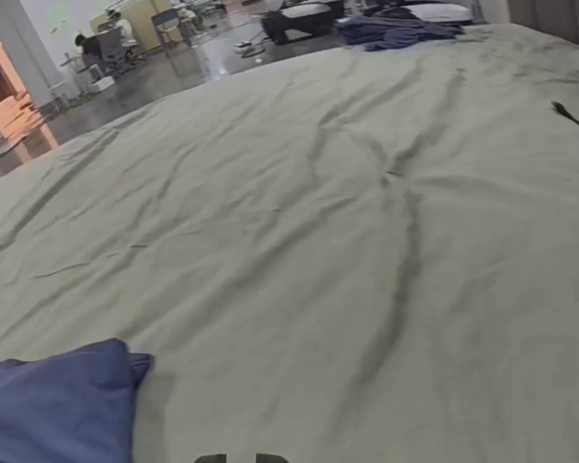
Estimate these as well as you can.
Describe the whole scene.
A wrinkled grey-green sheet covers a broad surface, with a piece of blue fabric at the lower left and a pile of dark blue cloth at the far edge. Behind it is a room with a shiny grey floor, where people are near chairs in the upper left. Two dark gripper tips just show at the bottom edge.
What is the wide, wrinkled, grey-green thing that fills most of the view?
A cloth sheet
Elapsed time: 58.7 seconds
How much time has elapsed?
The elapsed time is 58.7 seconds.
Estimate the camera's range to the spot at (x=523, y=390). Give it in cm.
around 18.0 cm
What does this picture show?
It shows a large surface covered in a creased grey-green sheet with blue cloth on it, in a room with people and chairs in the background.
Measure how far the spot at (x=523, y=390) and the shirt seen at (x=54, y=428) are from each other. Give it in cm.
around 29.1 cm
